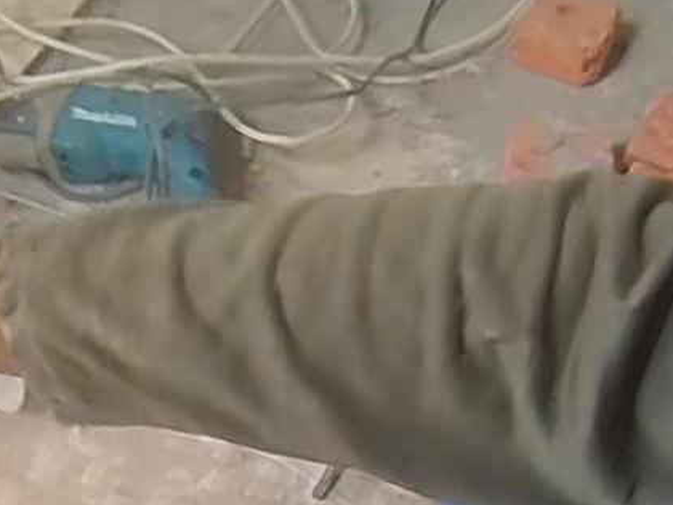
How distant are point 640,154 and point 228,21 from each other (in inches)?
19.61

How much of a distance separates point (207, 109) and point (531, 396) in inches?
29.43

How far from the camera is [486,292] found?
0.32 meters

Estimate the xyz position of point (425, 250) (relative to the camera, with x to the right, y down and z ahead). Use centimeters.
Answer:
(2.8, -0.1, 32.3)

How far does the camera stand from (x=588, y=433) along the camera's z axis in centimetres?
31.5

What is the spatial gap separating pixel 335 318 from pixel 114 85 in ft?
2.58

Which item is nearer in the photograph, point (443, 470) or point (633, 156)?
point (443, 470)

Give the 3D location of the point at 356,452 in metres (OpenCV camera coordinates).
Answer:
(0.007, 0.064, 0.329)

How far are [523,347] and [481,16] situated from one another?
90.2cm

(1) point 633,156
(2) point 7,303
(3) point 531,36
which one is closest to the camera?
(2) point 7,303

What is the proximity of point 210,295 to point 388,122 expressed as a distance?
76.9 cm

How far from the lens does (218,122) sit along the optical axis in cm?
102.4

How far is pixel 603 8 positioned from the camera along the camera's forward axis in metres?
1.10

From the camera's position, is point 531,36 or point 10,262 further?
point 531,36

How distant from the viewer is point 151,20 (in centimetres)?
119.7

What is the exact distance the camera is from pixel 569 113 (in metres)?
1.08

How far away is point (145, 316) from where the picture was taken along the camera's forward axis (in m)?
0.32

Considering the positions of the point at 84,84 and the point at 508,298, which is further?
the point at 84,84

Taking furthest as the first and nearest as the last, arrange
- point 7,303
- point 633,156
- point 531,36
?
point 531,36, point 633,156, point 7,303

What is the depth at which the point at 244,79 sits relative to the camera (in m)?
1.07

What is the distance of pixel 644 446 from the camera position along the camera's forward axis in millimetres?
329

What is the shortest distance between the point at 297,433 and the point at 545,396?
80 mm

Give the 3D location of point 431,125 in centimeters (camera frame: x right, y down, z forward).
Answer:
(10.0, -13.2, 107.2)
